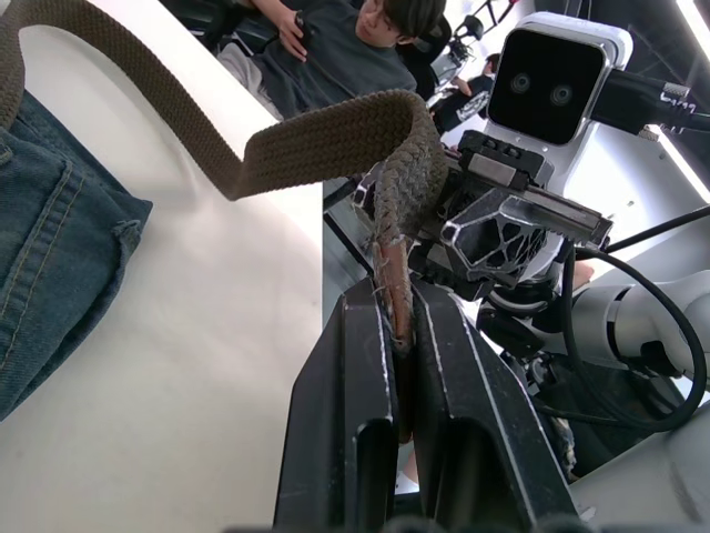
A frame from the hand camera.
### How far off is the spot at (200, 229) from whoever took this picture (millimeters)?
326 millimetres

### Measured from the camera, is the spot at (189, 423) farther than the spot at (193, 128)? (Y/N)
N

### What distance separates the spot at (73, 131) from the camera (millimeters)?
277 millimetres

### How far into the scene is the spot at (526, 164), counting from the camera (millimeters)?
162 millimetres

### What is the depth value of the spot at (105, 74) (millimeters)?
334 millimetres

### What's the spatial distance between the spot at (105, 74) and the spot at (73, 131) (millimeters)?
84 millimetres

